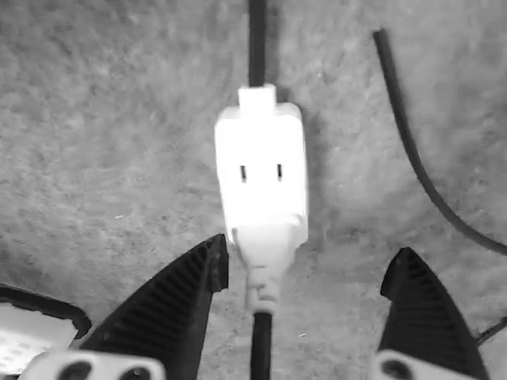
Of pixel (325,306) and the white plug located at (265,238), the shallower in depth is the white plug located at (265,238).
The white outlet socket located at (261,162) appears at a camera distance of 11.4 centimetres.
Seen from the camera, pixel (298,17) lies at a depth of 11.2 centimetres.
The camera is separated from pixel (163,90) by 12.6 centimetres.
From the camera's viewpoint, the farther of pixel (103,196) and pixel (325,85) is pixel (103,196).
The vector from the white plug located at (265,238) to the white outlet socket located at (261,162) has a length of 2.5 centimetres.
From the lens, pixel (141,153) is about 13.9 centimetres away.
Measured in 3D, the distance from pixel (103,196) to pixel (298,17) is 10.3 centimetres.
